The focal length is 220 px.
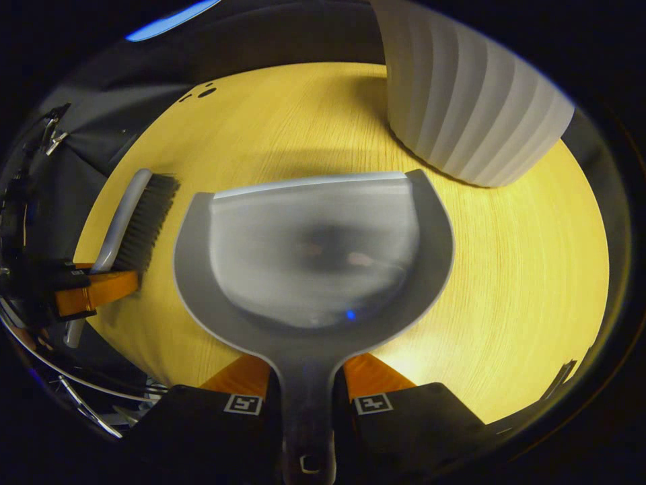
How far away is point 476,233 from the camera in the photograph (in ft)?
0.660

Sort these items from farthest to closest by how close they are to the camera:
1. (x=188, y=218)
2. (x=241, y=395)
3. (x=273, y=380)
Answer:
(x=188, y=218)
(x=273, y=380)
(x=241, y=395)

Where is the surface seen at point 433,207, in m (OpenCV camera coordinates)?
(0.085, -0.030, 0.148)

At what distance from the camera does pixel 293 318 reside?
0.144 metres

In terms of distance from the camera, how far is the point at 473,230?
203 millimetres

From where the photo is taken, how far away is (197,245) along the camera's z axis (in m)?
0.156

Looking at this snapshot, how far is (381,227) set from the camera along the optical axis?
166 millimetres

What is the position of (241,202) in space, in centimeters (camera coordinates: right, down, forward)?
(-7.2, -4.1, 17.9)

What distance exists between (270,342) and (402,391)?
86 millimetres

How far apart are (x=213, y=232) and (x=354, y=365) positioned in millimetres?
163

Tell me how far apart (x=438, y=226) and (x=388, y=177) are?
0.066m

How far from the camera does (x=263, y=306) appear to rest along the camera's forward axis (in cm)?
15.0

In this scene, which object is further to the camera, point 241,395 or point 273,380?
point 273,380

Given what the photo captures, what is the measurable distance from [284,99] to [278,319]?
400 mm

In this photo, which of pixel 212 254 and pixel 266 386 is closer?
pixel 266 386

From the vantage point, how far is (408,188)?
172mm

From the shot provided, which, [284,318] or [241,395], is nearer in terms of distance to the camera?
[241,395]

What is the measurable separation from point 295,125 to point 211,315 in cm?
29.5

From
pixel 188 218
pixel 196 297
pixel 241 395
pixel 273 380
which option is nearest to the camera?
pixel 241 395

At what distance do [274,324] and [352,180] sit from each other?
142 millimetres

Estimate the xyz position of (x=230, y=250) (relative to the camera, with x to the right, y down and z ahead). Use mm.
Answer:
(-78, 7, 169)

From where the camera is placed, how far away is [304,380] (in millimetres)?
88

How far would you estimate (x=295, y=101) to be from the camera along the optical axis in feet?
0.989
